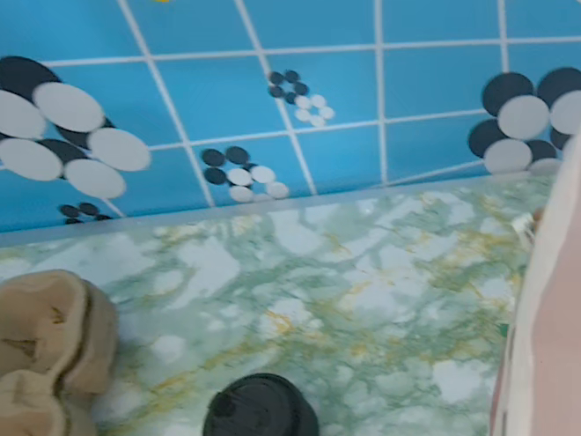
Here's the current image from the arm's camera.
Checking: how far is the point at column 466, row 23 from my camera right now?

0.550 m.

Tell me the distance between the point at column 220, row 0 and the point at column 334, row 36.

0.095 m.

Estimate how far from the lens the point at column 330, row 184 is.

0.723 m.

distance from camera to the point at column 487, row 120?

0.624 m.

